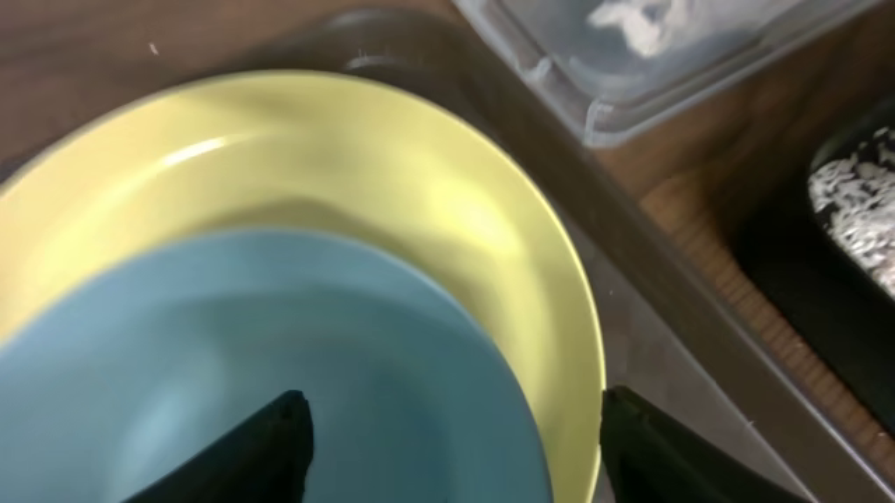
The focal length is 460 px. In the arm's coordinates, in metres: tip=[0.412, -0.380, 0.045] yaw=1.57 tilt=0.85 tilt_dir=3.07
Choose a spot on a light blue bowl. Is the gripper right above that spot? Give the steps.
Light blue bowl: pixel (246, 315)
Where the gripper would land: (434, 420)
Error right in the picture: about -0.059 m
Error up in the picture: about 0.030 m
Picture right, in the arm's axes = (cos(yaw), sin(yaw)) = (cos(1.57), sin(1.57)) = (0.001, 1.000)
Picture up, in the arm's axes = (-sin(yaw), cos(yaw)) = (-1.000, 0.001)
Move = error right * picture right + error up * picture up = -0.059 * (0.001, 1.000) + 0.030 * (-1.000, 0.001) = (-0.030, -0.059) m
Goal = tip + move = (0.412, -0.380) + (-0.030, -0.059) = (0.382, -0.439) m
Distance to move = sqrt((-0.030)^2 + (-0.059)^2) = 0.066 m
Lined up (within 0.02 m)? 0.066 >= 0.02, so no
